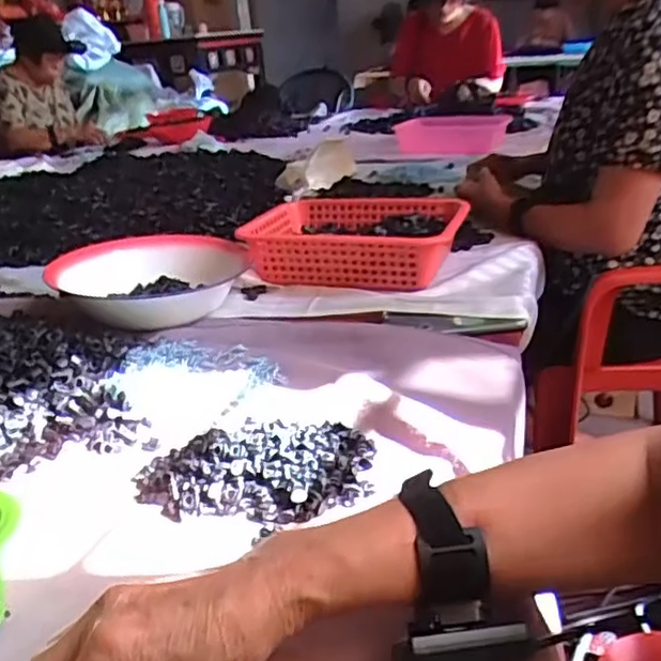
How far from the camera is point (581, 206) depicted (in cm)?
108.9

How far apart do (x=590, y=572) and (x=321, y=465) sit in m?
0.23

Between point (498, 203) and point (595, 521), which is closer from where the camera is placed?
point (595, 521)

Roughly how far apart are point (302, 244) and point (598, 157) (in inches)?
19.26

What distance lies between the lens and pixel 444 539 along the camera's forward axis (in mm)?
340

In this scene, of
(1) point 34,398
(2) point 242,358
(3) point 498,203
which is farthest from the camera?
(3) point 498,203

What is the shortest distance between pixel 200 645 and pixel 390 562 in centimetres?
10.0

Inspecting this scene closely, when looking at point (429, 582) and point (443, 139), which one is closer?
point (429, 582)

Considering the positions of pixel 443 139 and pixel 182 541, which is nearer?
pixel 182 541

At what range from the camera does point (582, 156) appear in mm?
1108

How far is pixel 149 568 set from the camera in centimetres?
46.0

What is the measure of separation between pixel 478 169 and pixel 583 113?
10.09 inches

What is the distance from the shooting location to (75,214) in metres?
1.29

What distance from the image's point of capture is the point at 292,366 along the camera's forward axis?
71.2cm

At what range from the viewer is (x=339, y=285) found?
3.122 feet

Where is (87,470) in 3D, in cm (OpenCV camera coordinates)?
(-21.3, 12.2, 58.0)

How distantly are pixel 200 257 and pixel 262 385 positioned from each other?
37.2cm

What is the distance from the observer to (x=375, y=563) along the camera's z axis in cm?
33.5

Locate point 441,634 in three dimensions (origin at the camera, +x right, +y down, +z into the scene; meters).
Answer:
(0.057, 0.157, 0.342)

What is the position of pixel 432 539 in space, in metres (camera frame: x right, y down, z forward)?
(0.052, 0.107, 0.340)

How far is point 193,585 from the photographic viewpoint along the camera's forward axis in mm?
328

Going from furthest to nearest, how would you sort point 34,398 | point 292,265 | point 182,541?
point 292,265 → point 34,398 → point 182,541

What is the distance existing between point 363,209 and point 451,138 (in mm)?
1467
